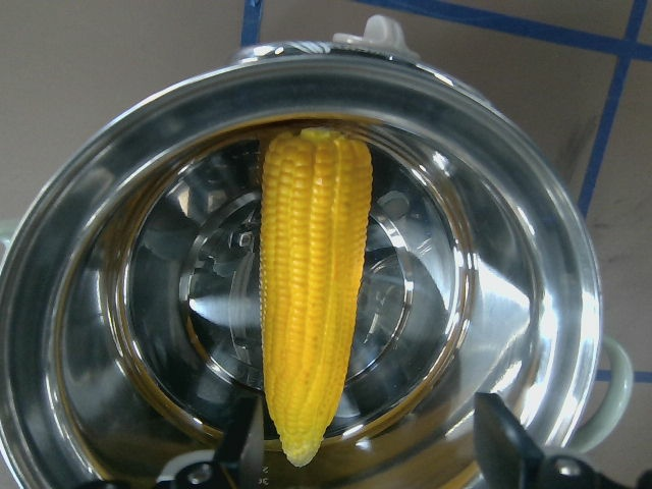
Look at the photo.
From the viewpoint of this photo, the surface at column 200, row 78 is 150 millimetres away.
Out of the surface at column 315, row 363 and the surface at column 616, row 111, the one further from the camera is the surface at column 616, row 111.
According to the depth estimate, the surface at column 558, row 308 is 205 millimetres from the camera.
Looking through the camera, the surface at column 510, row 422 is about 130 millimetres away.
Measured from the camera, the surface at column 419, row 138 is 182 millimetres away.
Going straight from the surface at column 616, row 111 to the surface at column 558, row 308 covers 186 millimetres.
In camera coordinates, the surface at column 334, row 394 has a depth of 239 millimetres.
